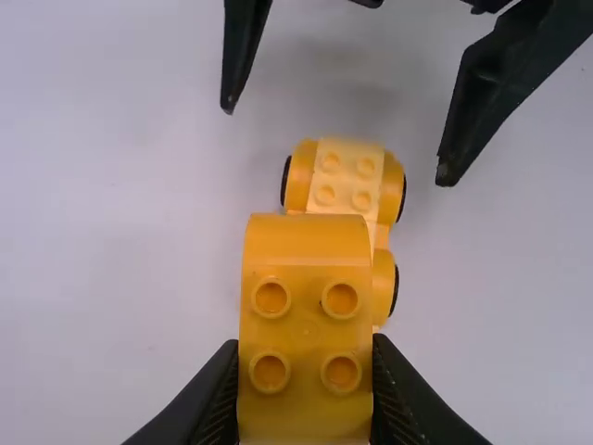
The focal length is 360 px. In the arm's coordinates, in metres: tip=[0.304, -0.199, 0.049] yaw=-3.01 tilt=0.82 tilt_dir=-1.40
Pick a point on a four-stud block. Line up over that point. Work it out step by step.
Four-stud block: at (306, 324)
Going straight down, the gripper lands at: (306, 357)
Offset right in the picture ≈ 0.001 m
Offset up in the picture ≈ 0.007 m
Picture right, in the arm's axes = (cos(yaw), sin(yaw)) = (cos(-3.01), sin(-3.01)) = (-0.991, -0.131)
Picture up, in the arm's axes = (-sin(yaw), cos(yaw)) = (0.131, -0.991)
Move = offset right × picture right + offset up × picture up = 0.001 × (-0.991, -0.131) + 0.007 × (0.131, -0.991) = (0.000, -0.007) m
Goal = tip + move = (0.304, -0.199) + (0.000, -0.007) = (0.304, -0.206) m
Length of the move = √(0.000² + (-0.007)²) = 0.007 m
Already lined up (within 0.02 m)? 0.007 < 0.02, so yes
